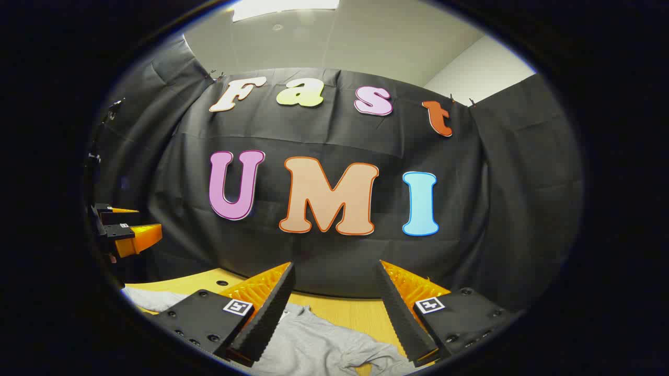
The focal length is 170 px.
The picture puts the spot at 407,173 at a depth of 67.7cm.
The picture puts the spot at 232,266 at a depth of 59.4cm.
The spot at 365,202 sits 65.7cm from the camera.
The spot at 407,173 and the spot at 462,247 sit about 50.1cm from each other.
